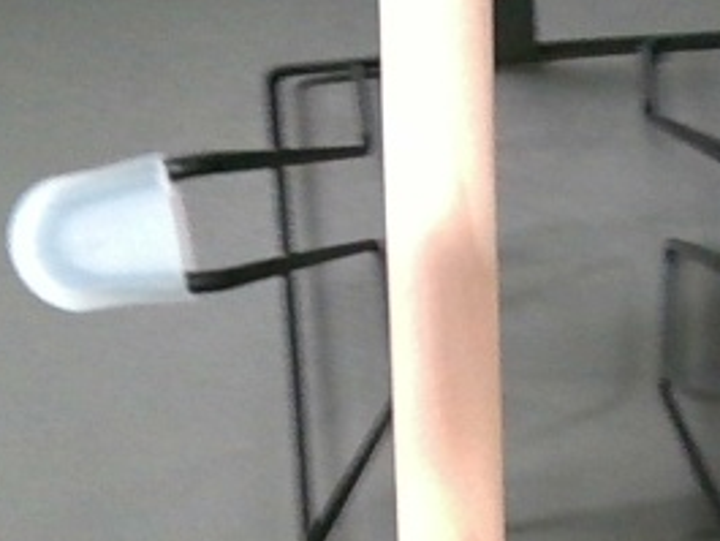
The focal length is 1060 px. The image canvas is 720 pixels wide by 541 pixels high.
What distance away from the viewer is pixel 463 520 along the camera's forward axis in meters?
0.13

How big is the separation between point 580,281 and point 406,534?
176 millimetres

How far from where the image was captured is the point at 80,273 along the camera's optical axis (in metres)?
0.16

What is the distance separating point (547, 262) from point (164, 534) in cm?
14.6

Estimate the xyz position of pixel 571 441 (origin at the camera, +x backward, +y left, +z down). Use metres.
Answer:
(-0.302, -0.062, 0.050)

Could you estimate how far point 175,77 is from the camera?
0.33 metres

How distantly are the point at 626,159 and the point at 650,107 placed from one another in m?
0.02

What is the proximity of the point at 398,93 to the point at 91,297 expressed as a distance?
0.06 meters

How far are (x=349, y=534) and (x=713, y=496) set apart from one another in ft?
0.36

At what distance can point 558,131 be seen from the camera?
0.30 metres

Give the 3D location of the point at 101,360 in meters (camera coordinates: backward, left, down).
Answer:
(-0.336, 0.077, 0.028)

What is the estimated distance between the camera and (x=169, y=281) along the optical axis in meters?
0.16

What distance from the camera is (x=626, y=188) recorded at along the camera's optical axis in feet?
0.97

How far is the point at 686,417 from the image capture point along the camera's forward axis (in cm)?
29.4

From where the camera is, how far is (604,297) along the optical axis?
0.979ft

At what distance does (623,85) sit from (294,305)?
0.376 feet

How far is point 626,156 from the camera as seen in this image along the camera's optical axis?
0.29 m

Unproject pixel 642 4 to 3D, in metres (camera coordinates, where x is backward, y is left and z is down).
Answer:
(-0.293, -0.079, -0.074)
